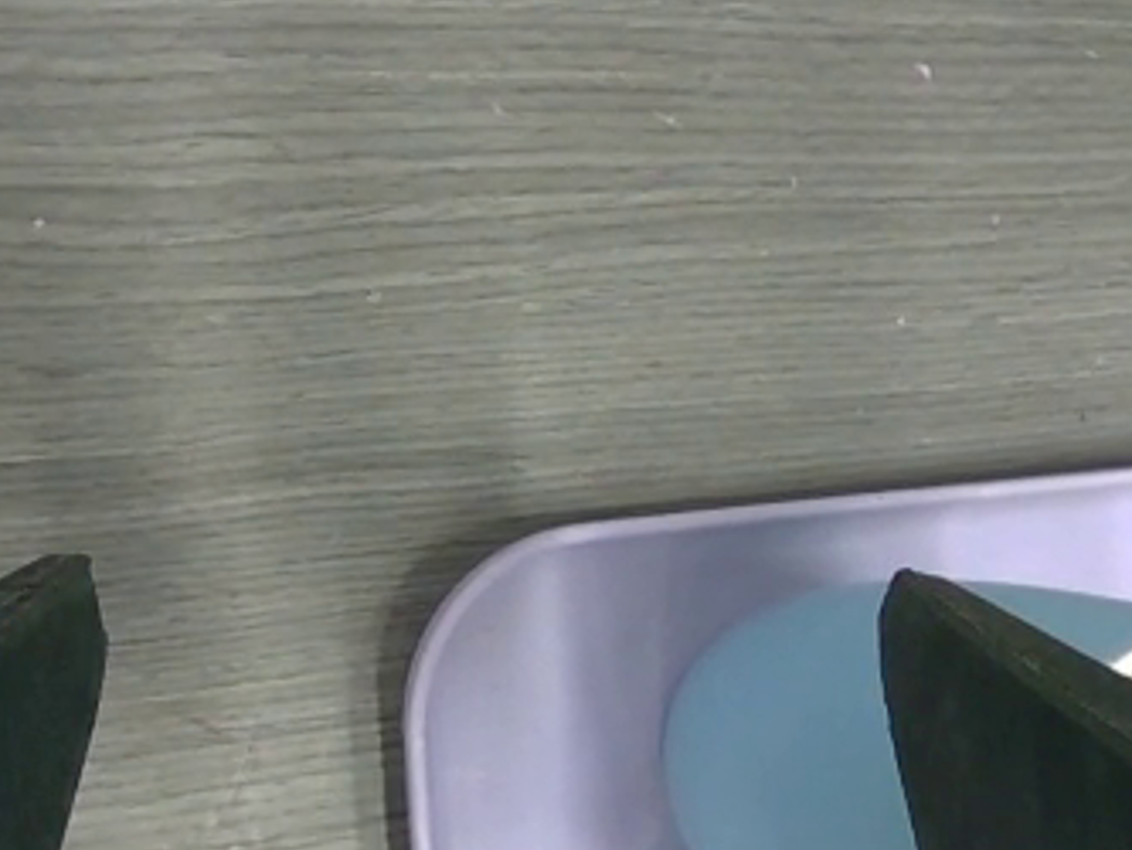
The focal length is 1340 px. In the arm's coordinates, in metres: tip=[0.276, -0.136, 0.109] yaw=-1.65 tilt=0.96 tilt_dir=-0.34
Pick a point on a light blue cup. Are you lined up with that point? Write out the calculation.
Light blue cup: pixel (848, 776)
Spot straight below the gripper: (312, 548)
Error right in the image ≈ 0.063 m
Error up in the image ≈ -0.029 m
Image right, in the arm's axes = (cos(yaw), sin(yaw)) = (cos(-1.65), sin(-1.65)) = (-0.079, -0.997)
Image up, in the arm's axes = (-sin(yaw), cos(yaw)) = (0.997, -0.079)
Move = error right * image right + error up * image up = 0.063 * (-0.079, -0.997) + (-0.029) * (0.997, -0.079) = (-0.034, -0.061) m
Target = tip + move = (0.276, -0.136) + (-0.034, -0.061) = (0.242, -0.197) m
Distance to move = sqrt((-0.034)^2 + (-0.061)^2) = 0.070 m
Lined up (within 0.02 m)? 0.070 >= 0.02, so no
